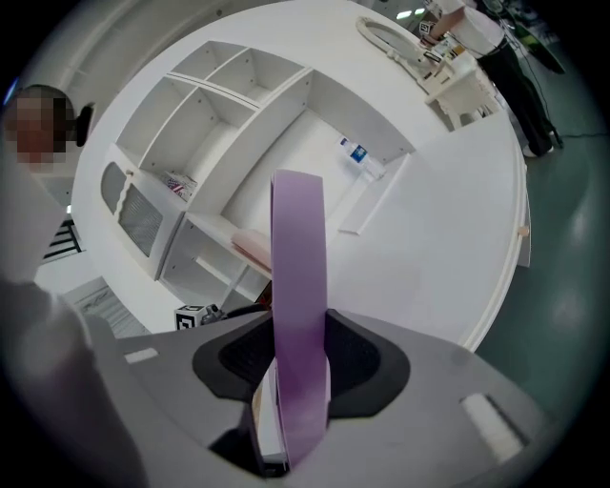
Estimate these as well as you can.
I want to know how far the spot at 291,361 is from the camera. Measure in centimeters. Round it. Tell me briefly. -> Maybe 9 centimeters.
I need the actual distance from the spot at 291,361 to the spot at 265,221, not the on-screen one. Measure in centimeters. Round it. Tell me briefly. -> Looks like 63 centimeters.
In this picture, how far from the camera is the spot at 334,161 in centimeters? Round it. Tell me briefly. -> Depth: 65 centimeters.
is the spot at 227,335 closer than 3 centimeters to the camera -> nope
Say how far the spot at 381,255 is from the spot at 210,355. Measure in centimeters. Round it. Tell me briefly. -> It comes to 35 centimeters.
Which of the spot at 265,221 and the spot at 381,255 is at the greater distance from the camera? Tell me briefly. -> The spot at 265,221 is the farther one.
